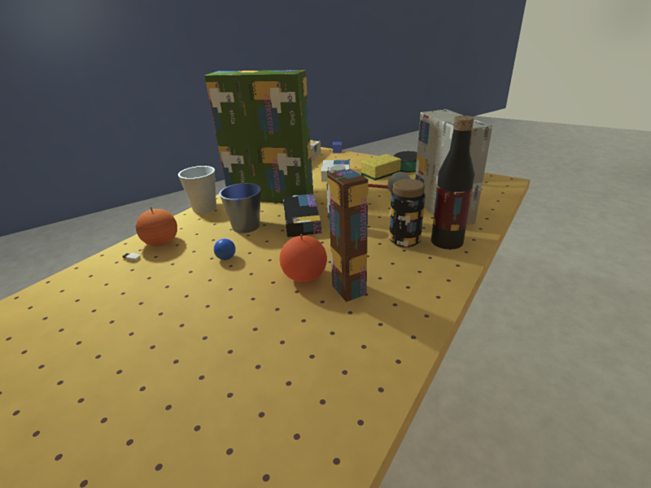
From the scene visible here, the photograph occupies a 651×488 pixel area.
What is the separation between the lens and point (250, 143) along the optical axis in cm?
85.7

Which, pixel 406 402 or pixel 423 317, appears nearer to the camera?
pixel 406 402

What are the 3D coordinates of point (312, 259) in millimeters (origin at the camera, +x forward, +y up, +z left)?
(605, -25, 20)

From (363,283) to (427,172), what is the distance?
34.8cm

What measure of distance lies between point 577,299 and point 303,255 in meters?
1.735

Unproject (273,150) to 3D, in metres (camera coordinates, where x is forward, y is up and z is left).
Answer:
(0.853, 0.206, 0.116)

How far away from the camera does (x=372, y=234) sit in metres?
0.772

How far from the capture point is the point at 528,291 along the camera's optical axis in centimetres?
187.8

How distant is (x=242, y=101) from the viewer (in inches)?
31.94

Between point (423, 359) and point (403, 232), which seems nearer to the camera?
point (423, 359)

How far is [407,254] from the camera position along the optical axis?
70.3cm

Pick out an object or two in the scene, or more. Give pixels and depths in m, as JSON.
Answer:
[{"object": "jar", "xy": [407, 212], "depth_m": 0.681}, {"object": "cup", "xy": [242, 208], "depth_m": 0.762}, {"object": "box", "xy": [301, 215], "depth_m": 0.788}, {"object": "ball", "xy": [225, 249], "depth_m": 0.691}]

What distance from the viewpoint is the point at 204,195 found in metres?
0.865

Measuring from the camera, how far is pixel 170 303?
612 millimetres

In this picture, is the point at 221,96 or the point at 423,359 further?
the point at 221,96

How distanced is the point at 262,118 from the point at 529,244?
77.11 inches

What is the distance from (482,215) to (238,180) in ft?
1.826

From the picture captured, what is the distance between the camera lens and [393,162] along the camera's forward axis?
1.023 meters
